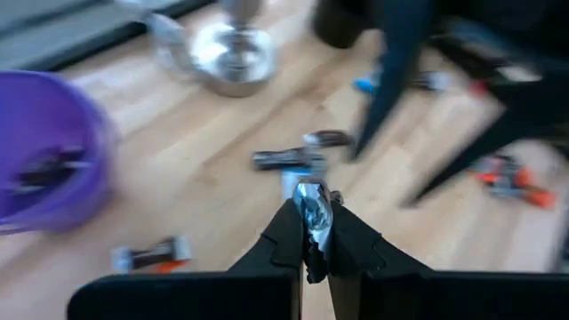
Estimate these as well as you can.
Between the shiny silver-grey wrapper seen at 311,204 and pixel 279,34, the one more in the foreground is the shiny silver-grey wrapper seen at 311,204.
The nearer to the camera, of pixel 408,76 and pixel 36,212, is pixel 408,76.
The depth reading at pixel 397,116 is 20 inches.
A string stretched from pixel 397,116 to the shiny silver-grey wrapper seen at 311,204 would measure 19 inches.
